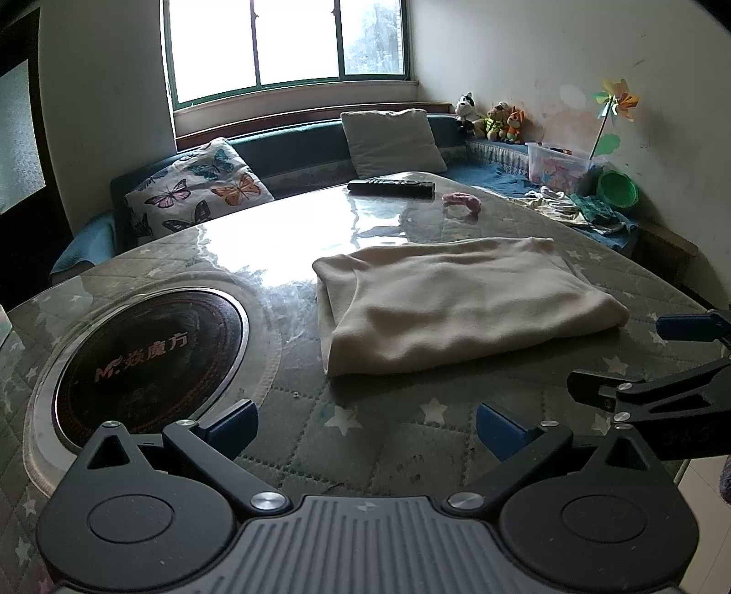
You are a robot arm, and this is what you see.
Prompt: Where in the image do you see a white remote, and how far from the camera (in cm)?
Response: There isn't a white remote in this view.

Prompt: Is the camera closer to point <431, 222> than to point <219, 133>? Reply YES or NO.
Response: YES

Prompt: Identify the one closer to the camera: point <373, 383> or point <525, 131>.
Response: point <373, 383>

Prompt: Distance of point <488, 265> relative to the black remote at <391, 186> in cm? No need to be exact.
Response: approximately 35 centimeters

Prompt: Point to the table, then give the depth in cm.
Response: <389, 430>, 21 centimeters

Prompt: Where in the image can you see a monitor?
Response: I don't see the monitor anywhere in the frame.

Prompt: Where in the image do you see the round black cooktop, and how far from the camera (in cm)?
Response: <141, 357>, 29 centimeters

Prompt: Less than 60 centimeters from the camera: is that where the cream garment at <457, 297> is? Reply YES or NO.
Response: YES

